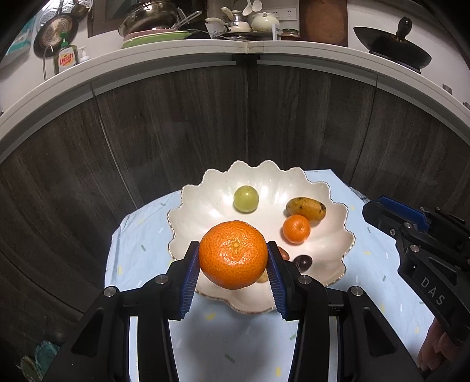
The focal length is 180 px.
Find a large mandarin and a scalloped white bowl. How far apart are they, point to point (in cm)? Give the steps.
Large mandarin: pixel (233, 254), depth ≈ 9.6 cm
Scalloped white bowl: pixel (331, 205), depth ≈ 28.0 cm
Difference across the image ≈ 17.2 cm
Depth difference = 28.0 - 9.6 = 18.4 cm
Distance = √(difference across the image² + depth difference²) = √(17.2² + 18.4²) = 25.2 cm
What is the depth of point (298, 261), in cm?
24.0
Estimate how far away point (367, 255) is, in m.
0.251
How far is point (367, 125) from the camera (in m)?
0.318
